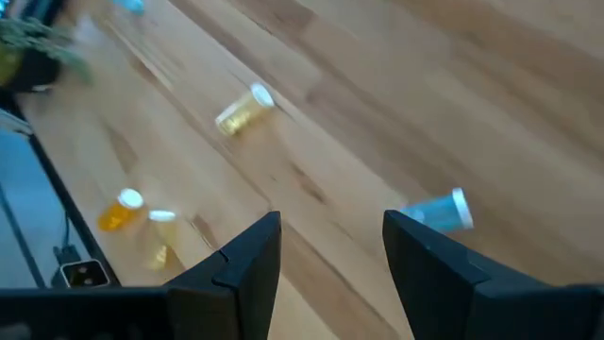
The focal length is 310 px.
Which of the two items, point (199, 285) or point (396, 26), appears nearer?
point (199, 285)

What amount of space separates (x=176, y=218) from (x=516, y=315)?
0.366 meters

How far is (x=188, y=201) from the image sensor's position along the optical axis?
0.356 m

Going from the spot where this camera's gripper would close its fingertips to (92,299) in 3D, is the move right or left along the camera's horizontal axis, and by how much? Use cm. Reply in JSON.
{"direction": "left", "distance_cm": 3.5}

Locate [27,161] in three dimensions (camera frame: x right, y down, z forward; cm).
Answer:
(-46.9, -1.3, 50.5)

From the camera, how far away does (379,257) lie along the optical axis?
0.262 meters

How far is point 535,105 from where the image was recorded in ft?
0.749

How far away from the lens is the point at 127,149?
41.0 cm

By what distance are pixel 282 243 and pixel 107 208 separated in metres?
0.275

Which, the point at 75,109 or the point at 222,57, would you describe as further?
the point at 75,109

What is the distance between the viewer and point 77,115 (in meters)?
0.468

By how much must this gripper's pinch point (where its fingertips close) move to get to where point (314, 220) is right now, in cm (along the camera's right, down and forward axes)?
(-0.4, 2.9, 18.0)

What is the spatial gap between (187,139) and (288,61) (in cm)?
15.4

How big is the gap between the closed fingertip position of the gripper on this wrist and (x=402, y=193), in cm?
16.6

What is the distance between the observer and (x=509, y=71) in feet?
0.781

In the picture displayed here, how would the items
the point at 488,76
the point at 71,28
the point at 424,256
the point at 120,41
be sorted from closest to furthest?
the point at 424,256 < the point at 488,76 < the point at 120,41 < the point at 71,28

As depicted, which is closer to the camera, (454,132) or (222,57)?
(454,132)

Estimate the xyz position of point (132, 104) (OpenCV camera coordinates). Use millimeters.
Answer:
(-242, -90, 418)

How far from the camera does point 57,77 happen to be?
0.503 metres

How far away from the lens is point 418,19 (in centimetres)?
27.2

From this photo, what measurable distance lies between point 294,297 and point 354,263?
68 millimetres

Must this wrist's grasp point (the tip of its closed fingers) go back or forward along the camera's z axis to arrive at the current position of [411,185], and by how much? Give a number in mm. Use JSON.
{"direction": "forward", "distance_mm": 149}

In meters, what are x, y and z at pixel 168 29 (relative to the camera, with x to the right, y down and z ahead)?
(-0.187, -0.187, 0.406)

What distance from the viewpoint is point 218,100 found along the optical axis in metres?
0.356

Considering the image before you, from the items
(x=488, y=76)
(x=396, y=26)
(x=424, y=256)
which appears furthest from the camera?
(x=396, y=26)

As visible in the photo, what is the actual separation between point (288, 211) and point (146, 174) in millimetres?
210

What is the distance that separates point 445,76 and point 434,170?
0.264 feet
